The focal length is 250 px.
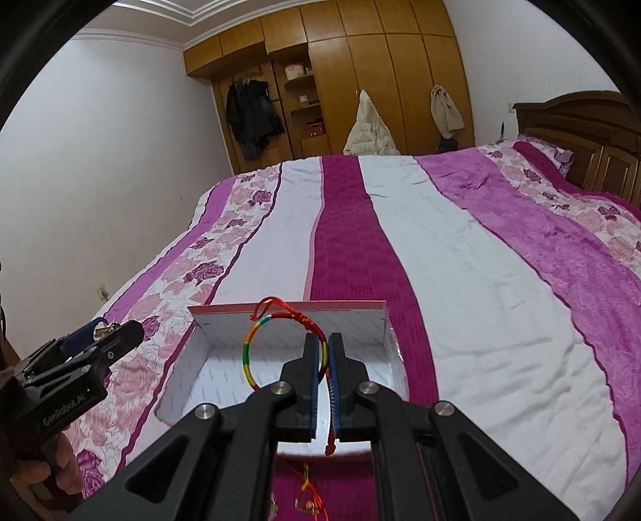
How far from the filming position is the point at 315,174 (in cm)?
105.8

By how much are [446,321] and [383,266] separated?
181mm

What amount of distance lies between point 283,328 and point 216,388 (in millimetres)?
128

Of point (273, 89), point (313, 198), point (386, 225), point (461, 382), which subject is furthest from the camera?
point (273, 89)

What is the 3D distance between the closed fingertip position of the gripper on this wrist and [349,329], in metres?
0.18

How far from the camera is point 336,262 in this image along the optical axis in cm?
50.4

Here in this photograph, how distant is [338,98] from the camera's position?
1932 millimetres

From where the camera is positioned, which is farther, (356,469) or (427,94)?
(427,94)

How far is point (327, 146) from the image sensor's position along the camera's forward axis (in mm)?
2338

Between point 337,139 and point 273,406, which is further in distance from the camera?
point 337,139

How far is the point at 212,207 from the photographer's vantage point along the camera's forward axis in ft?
3.51

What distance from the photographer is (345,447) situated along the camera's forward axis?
17.3 cm

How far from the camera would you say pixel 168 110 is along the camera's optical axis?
1.68 m

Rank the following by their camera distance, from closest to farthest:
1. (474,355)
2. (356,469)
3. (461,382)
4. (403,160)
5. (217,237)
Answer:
(356,469)
(461,382)
(474,355)
(217,237)
(403,160)

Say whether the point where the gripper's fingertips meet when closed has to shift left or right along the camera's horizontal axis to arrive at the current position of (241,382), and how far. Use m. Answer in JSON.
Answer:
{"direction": "left", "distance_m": 0.107}

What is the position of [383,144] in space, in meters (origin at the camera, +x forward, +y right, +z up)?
(2.065, 0.602, 1.294)

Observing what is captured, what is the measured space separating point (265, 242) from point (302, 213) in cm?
22.2

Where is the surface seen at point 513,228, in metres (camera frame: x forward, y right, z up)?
(0.492, 0.507, 0.132)

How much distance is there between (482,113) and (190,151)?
301.1 centimetres

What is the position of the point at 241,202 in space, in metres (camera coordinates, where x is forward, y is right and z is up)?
(1.026, -0.355, 0.337)

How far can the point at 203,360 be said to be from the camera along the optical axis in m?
0.33

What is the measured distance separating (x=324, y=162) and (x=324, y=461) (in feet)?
3.81

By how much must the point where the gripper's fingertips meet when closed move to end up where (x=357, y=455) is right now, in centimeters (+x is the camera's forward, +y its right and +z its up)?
(3.8, 3.0, -11.3)

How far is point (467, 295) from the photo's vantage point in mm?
346

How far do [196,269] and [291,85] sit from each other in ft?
9.06

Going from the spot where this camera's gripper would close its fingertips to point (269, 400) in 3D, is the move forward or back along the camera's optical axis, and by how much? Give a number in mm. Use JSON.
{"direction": "back", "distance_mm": 62}

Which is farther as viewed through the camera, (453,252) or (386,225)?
(386,225)
